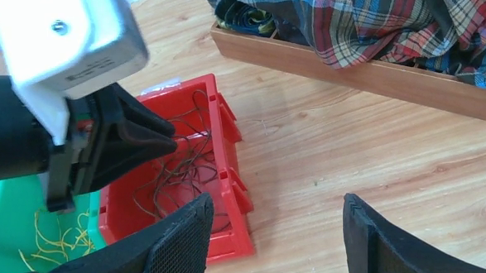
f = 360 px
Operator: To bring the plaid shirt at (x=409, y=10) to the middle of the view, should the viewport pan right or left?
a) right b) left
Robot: a
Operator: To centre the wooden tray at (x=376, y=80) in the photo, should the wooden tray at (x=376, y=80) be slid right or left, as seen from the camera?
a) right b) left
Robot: b
